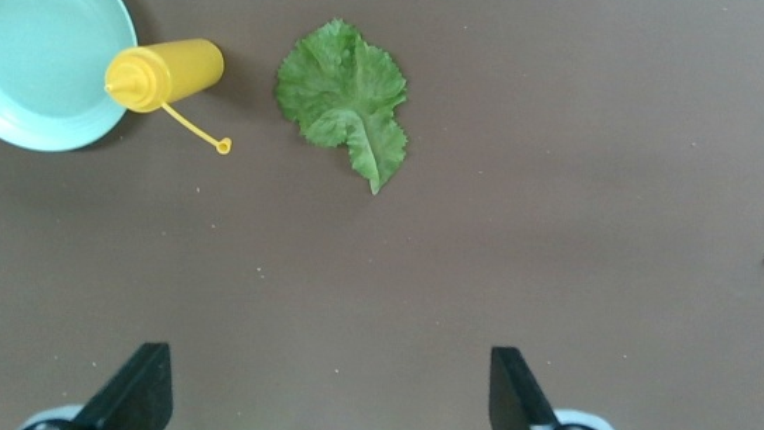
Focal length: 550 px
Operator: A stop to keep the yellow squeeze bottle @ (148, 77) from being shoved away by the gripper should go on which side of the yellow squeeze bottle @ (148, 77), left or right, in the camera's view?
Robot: left
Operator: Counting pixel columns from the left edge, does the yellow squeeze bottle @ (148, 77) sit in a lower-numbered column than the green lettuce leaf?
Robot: yes
